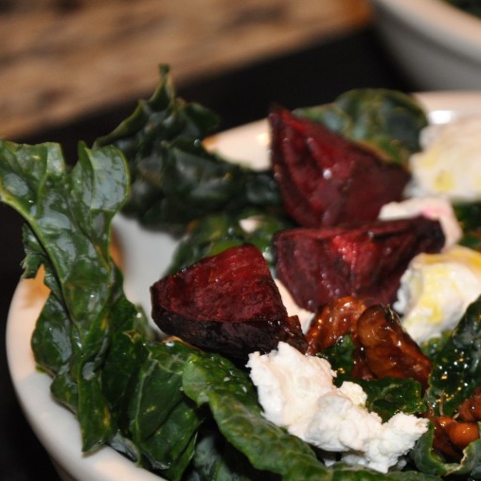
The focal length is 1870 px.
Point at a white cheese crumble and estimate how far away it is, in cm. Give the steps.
Location: (329, 410)
Endpoints: (250, 364), (404, 453)
Size in pixels = √((404 − 250)² + (453 − 364)²) = 178 px
Real size ≈ 3.0 cm
Depth = focal length × real size ÷ size in pixels = 1870 × 3.0 ÷ 178 = 31.5 cm
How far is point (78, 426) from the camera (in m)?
0.327
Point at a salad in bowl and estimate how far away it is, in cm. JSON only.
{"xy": [429, 303], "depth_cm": 35.0}
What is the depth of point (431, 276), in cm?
35.2
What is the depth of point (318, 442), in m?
0.316
